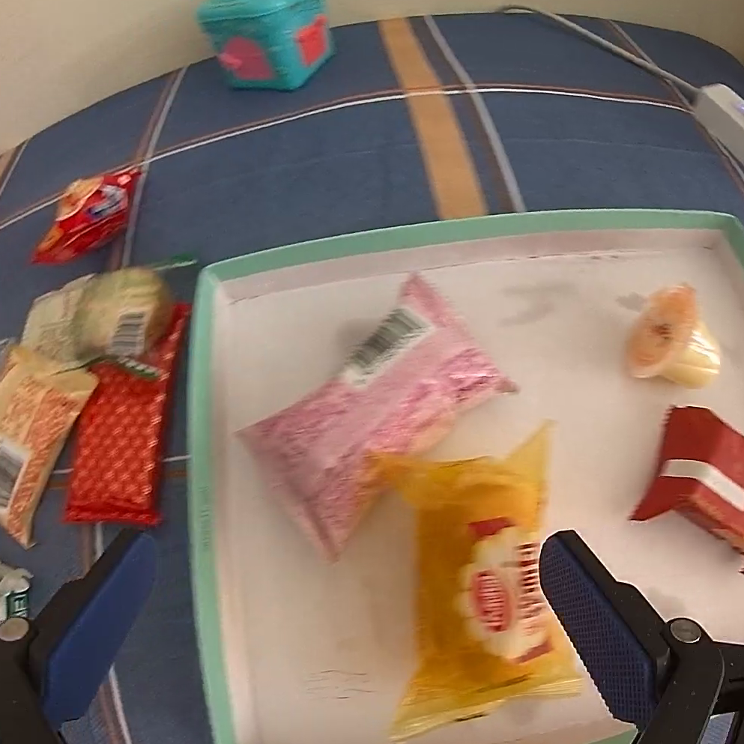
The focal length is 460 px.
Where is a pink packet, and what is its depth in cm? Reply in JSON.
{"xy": [374, 405], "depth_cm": 15.9}
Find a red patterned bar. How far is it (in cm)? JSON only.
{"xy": [124, 435], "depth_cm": 20.6}
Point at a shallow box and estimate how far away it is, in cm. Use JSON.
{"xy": [207, 439], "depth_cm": 18.6}
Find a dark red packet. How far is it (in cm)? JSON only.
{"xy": [712, 491], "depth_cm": 13.7}
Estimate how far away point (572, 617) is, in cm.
8.3
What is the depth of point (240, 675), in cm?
16.6
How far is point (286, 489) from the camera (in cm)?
17.0
